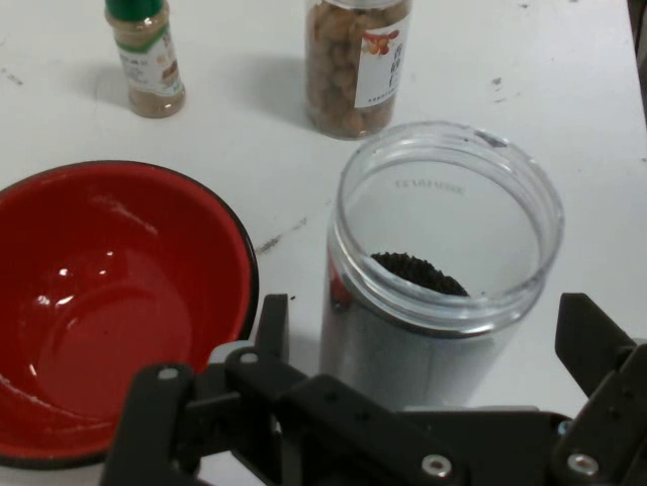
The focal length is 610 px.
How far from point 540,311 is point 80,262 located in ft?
0.846

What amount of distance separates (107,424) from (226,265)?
94mm

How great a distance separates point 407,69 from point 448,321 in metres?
0.338

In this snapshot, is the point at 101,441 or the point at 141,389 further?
the point at 101,441

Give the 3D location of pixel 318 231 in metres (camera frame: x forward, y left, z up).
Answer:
(0.376, 0.003, 0.006)

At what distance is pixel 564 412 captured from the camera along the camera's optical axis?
12.51 inches

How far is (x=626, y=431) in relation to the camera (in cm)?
10.2

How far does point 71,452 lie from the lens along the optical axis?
24.1 centimetres

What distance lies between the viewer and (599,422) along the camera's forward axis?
0.106m

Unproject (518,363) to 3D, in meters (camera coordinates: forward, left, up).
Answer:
(0.331, -0.104, -0.066)

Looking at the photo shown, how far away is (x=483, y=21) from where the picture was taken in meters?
0.493

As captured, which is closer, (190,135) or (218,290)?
(218,290)

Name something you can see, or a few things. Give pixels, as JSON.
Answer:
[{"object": "green cap", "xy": [134, 8]}]

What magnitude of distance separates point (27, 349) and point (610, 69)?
1.436 ft

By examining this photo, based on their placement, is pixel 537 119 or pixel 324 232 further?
pixel 537 119

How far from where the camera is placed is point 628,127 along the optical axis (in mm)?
433

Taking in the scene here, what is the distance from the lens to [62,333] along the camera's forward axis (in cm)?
32.5

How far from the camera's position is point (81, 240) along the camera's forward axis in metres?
0.333
